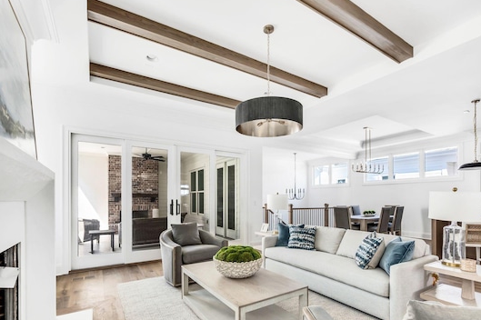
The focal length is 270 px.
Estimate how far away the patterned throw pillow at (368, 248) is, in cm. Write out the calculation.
Edge pixels: (376, 233), (361, 268)
True span ≈ 40.7 cm
Apparent span = √((376 − 361)² + (268 − 233)²) = 38 px
Distance from the camera = focal length × true span ÷ apparent span = 270 × 40.7 ÷ 38 = 289.2 cm
